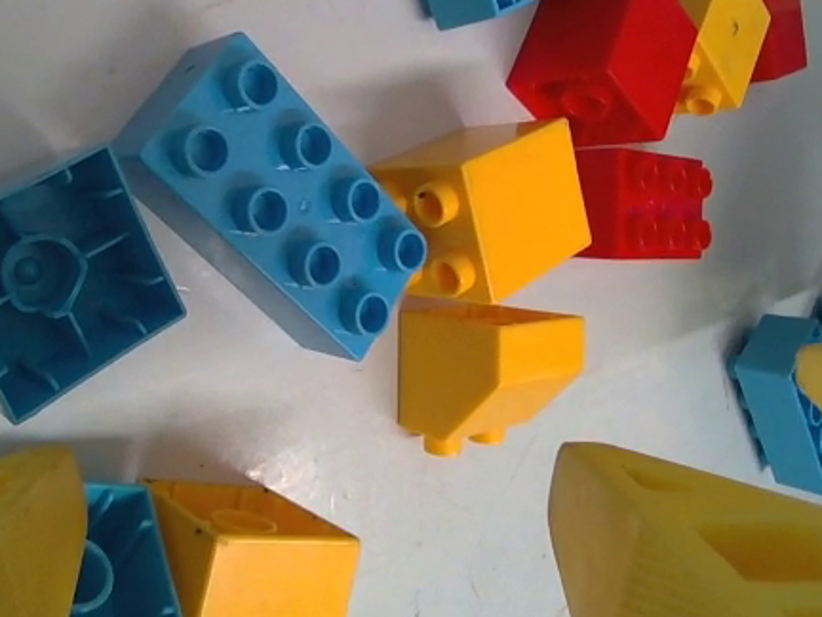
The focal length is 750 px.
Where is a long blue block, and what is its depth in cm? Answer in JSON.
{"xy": [223, 149], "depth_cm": 13.0}
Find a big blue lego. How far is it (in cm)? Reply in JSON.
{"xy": [46, 273], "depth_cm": 12.3}
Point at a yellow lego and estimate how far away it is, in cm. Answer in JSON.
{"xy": [261, 572], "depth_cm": 12.4}
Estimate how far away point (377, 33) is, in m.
0.181
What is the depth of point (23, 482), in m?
0.080
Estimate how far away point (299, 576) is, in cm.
12.9
